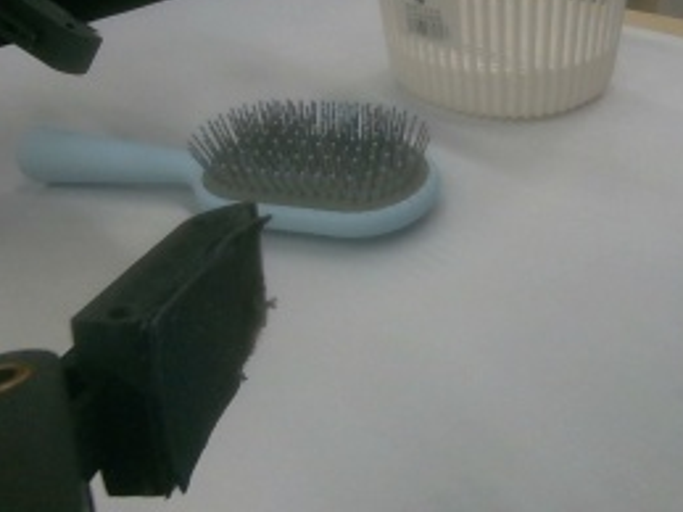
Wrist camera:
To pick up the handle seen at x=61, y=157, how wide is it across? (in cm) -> I'd estimate 2.3 cm.
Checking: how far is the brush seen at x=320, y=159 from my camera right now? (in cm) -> 25.3 cm.
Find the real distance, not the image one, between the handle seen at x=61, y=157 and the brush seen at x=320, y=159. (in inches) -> Best guess: 5.7 in.
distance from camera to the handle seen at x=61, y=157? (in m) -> 0.290 m, roughly.
